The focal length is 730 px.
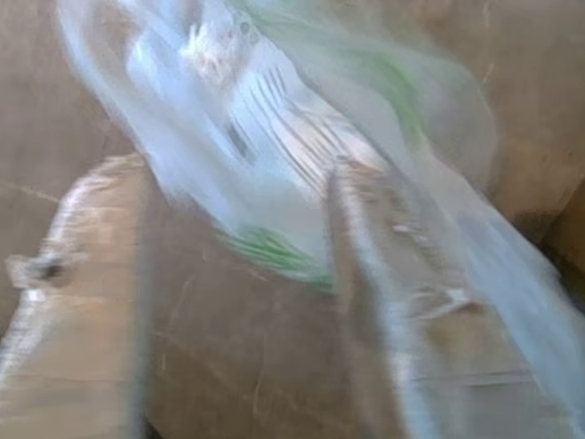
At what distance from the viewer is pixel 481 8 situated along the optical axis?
583mm

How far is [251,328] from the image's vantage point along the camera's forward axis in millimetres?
630

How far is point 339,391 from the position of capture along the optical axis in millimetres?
638

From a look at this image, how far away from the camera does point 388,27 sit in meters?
0.587

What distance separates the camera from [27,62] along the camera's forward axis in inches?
23.78

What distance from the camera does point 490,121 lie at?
0.598m

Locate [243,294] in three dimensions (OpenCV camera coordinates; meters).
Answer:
(-0.045, 0.064, 0.626)

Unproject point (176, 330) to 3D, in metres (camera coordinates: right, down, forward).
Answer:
(-0.104, 0.098, 0.635)

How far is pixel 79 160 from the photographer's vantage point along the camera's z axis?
614 millimetres

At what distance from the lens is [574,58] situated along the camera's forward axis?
1.927 feet

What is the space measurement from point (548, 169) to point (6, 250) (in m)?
0.459

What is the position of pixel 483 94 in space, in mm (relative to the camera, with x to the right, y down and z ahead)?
(144, -96, 595)

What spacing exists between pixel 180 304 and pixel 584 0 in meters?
0.394

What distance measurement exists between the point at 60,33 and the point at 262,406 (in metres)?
0.365

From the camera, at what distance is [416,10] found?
1.918 feet
